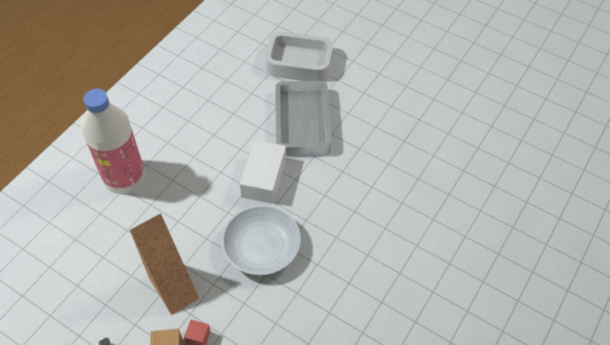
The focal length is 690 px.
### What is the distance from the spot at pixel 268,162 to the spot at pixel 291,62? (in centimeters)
22.7

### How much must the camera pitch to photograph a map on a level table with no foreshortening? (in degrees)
34

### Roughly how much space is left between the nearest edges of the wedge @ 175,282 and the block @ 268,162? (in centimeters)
13.5

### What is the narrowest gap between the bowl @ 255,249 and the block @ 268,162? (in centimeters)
1.7

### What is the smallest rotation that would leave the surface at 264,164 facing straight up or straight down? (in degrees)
0

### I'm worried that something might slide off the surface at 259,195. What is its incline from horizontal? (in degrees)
90

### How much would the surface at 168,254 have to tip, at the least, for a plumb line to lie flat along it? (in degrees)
26

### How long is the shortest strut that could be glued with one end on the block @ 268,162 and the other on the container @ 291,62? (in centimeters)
16.0

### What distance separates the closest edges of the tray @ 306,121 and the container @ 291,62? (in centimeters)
1.7

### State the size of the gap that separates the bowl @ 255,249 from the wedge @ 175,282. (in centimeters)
5.7

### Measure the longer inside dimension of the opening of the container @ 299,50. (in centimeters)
8.9

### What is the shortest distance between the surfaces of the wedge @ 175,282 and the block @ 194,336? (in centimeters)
2.9

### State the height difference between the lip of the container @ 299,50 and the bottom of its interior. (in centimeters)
2.2

